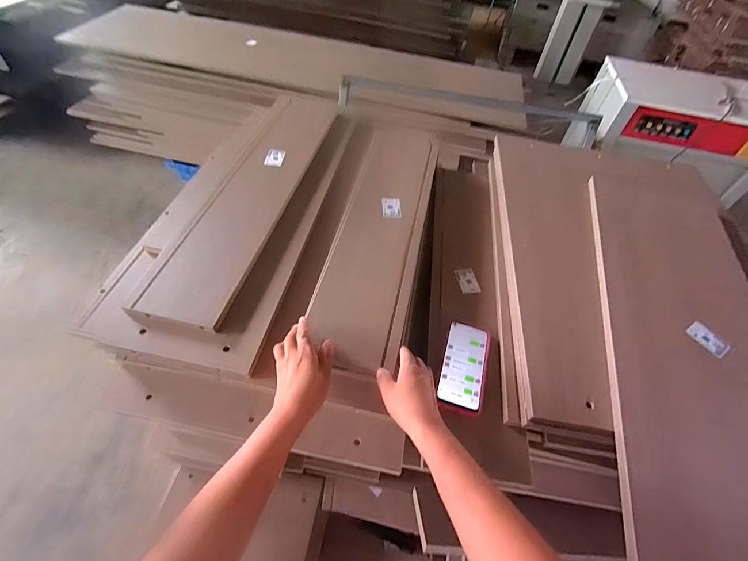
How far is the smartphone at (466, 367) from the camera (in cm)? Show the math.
Edges: (473, 326), (457, 409)
Physical size across the line of sight ≈ 14.6 cm
Size in pixels = √((473 - 457)² + (409 - 326)²) = 85 px
Focal length ≈ 360 px
Distance = focal length × physical size / size in pixels = 360 × 14.6 / 85 = 61.8 cm
